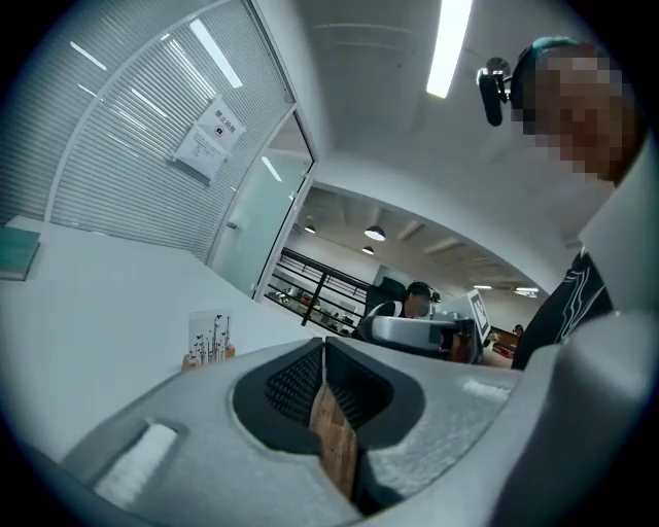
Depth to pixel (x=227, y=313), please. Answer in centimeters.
It's roughly 26.6 centimeters from the lens.
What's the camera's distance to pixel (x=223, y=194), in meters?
Close to 1.004 meters.
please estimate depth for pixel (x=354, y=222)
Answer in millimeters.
It's about 5174 millimeters away.
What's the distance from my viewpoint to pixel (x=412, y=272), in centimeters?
Close to 496.1 centimeters.
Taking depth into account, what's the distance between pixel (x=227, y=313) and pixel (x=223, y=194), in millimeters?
My estimate is 1135 millimeters.
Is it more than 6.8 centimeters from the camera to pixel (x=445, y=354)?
Yes
